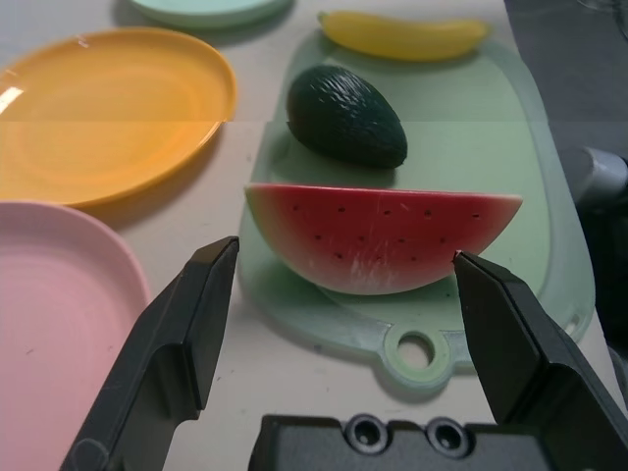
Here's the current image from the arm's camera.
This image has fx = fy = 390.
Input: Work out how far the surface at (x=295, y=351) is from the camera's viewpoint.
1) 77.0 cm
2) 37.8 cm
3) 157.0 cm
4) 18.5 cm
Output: 4) 18.5 cm
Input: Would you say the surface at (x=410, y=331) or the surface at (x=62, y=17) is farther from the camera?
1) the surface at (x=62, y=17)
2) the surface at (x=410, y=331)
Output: 1) the surface at (x=62, y=17)
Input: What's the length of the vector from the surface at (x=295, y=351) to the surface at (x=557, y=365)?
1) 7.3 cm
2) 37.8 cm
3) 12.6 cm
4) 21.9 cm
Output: 3) 12.6 cm
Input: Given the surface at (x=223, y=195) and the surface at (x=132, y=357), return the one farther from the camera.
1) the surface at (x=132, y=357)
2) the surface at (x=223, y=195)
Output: 2) the surface at (x=223, y=195)
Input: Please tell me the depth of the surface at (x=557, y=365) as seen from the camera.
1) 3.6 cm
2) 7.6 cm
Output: 2) 7.6 cm
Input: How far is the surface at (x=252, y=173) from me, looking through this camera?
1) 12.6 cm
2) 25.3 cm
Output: 2) 25.3 cm
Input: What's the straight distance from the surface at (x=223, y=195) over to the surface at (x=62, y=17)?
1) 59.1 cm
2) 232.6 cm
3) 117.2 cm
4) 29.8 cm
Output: 4) 29.8 cm
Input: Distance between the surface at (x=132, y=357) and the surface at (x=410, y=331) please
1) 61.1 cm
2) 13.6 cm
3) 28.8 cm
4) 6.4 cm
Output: 2) 13.6 cm
